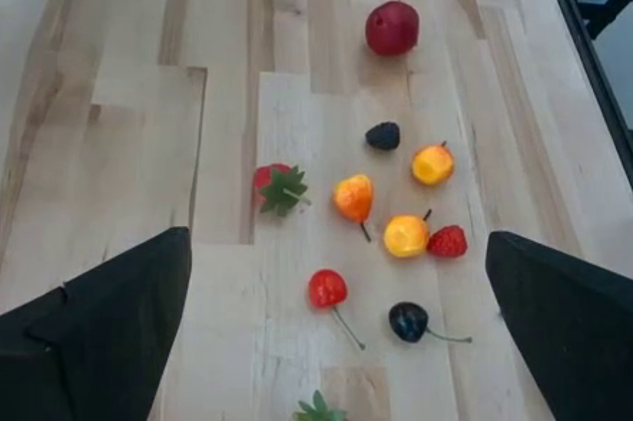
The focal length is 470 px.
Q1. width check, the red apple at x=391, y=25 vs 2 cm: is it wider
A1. yes

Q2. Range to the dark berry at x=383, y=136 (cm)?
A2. 36.2 cm

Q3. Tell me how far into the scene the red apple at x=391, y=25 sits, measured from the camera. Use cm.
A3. 39.0 cm

